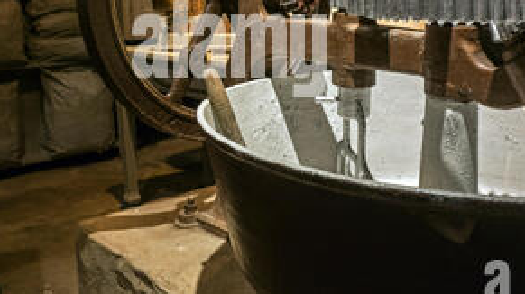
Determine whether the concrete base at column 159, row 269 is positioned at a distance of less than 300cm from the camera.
Yes.
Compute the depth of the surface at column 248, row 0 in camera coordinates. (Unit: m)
1.899m.
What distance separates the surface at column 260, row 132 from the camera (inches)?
60.4in.
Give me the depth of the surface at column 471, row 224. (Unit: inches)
43.0in.
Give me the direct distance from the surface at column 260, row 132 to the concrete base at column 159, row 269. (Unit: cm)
40.8cm.
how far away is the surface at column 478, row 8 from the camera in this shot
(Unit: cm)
123.4cm.
